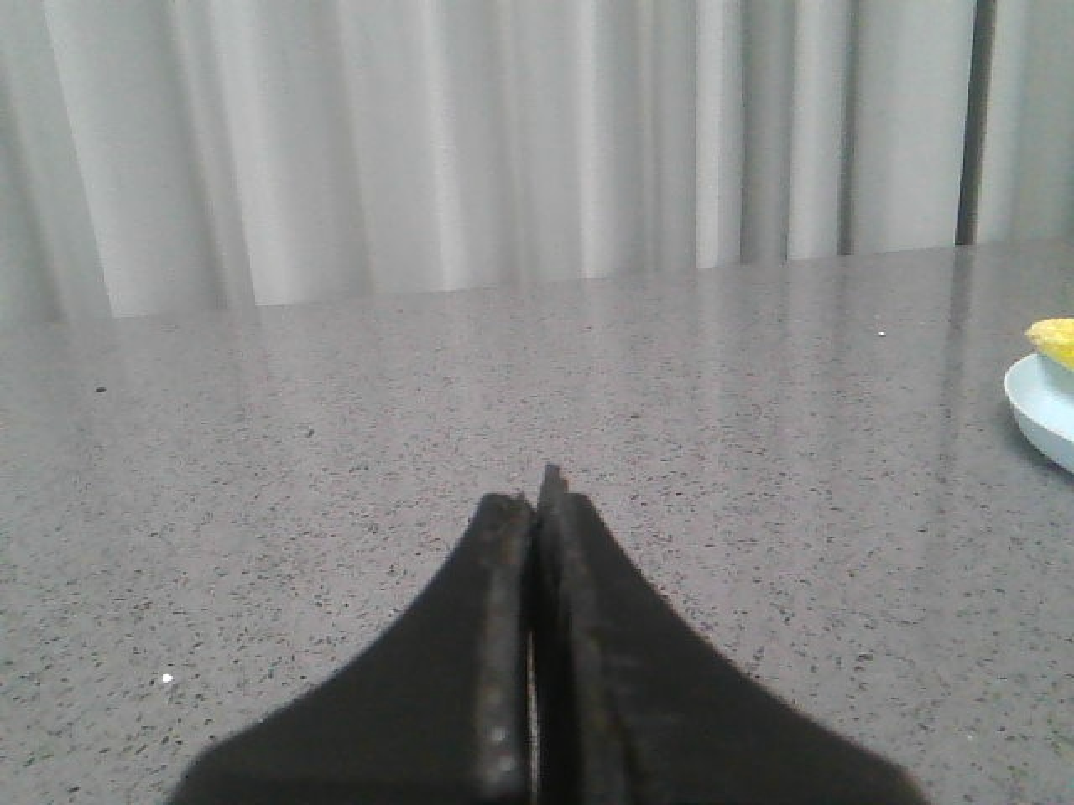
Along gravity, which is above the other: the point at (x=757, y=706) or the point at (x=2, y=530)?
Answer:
point at (x=757, y=706)
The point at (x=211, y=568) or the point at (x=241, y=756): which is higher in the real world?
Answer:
point at (x=241, y=756)
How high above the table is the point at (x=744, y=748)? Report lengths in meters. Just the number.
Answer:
0.121
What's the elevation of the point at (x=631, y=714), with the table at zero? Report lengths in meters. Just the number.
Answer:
0.121
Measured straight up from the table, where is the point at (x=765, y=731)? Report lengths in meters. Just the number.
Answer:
0.120
